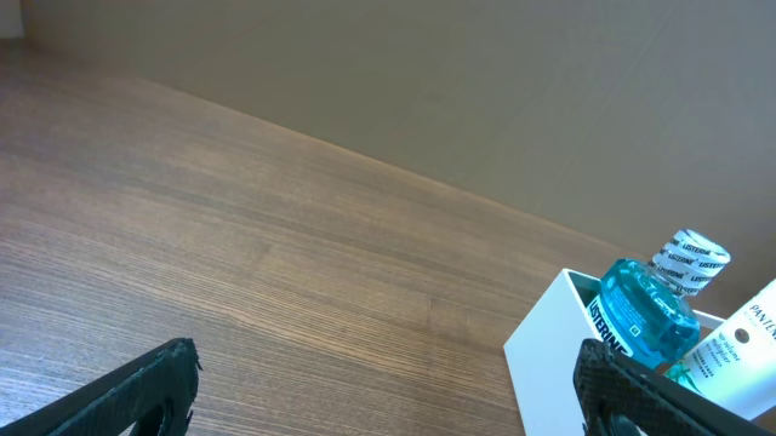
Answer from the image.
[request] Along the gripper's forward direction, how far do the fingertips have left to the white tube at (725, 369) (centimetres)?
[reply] 11.9
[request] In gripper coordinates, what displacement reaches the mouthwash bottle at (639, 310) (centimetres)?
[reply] right: 16.9, then down: 9.8, then forward: 13.8
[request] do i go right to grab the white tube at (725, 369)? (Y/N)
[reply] Y
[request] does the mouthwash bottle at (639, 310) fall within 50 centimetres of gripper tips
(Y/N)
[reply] Y
